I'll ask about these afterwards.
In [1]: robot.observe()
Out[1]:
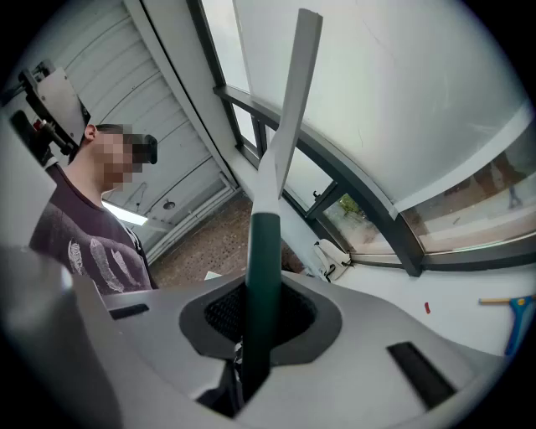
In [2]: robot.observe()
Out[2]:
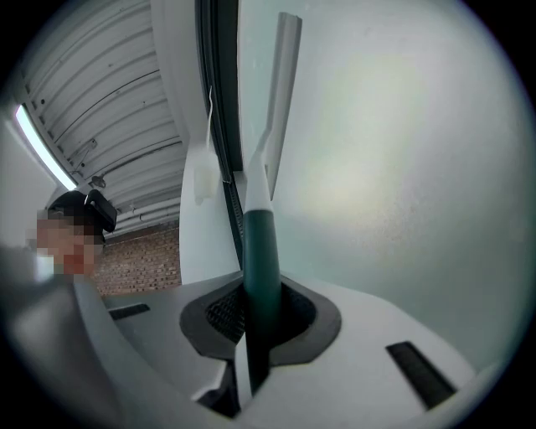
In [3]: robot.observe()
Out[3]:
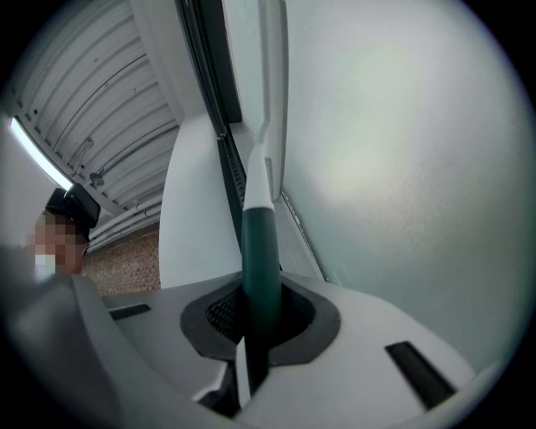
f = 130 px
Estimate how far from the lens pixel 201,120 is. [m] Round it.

0.6 metres.

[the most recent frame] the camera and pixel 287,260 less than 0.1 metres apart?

No.

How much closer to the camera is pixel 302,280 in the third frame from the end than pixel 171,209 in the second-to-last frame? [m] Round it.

1.4 metres.

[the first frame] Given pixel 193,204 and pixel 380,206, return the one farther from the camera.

Pixel 193,204.

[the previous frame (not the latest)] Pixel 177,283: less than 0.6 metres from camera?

No.

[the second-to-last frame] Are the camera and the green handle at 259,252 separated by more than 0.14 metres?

No.

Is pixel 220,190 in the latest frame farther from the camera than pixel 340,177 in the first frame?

No.

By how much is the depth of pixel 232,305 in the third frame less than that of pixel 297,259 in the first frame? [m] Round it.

2.3 metres.

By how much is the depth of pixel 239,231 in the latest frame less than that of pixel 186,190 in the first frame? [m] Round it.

2.0 metres.

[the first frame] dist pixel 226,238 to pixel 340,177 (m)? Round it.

2.5 metres.

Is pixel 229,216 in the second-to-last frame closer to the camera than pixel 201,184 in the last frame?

No.

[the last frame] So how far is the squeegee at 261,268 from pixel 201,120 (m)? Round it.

0.9 metres.

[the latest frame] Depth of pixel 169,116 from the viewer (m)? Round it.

0.9 metres.

